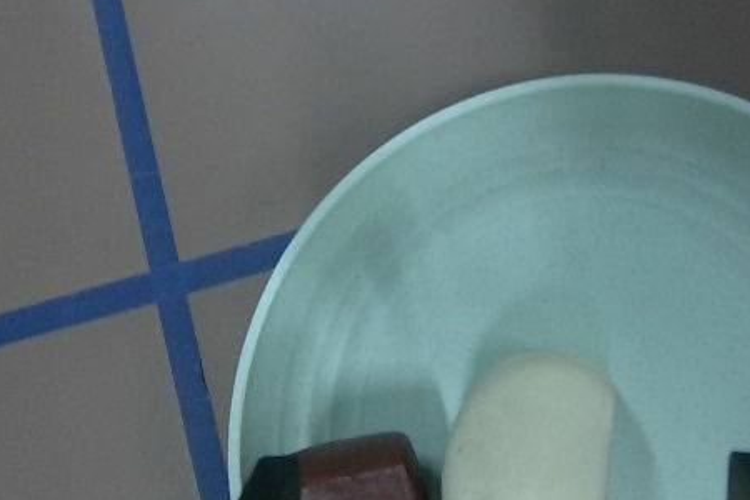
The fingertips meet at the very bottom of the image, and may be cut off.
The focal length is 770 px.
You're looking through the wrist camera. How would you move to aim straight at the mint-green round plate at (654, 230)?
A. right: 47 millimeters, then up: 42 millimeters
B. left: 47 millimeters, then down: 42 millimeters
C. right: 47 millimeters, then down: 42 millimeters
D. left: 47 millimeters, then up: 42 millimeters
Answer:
A
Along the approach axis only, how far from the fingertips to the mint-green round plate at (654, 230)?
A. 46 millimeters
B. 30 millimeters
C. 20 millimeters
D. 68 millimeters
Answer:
D
